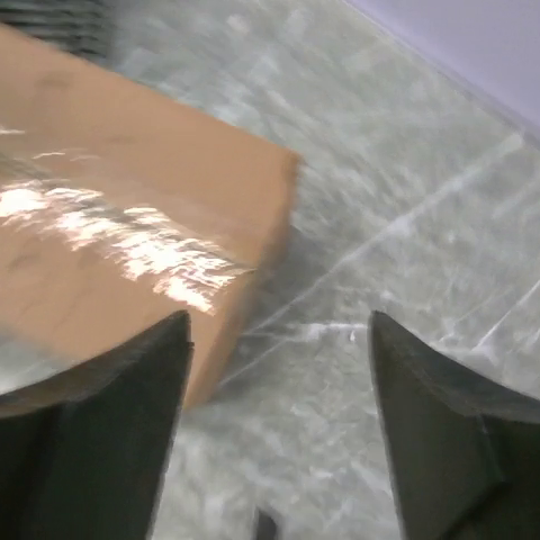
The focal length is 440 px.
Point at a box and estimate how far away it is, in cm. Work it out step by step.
Position in the image: (50, 149)
Opposite edges: (13, 331), (125, 79)
Size in pixels = √((125 − 13)² + (331 − 79)²) = 276 px
Real size ≈ 15.9 cm
Depth = focal length × real size ÷ size in pixels = 440 × 15.9 ÷ 276 = 25.3 cm
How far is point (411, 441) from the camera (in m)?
0.095
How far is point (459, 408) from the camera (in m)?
0.073
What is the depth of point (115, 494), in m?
0.088
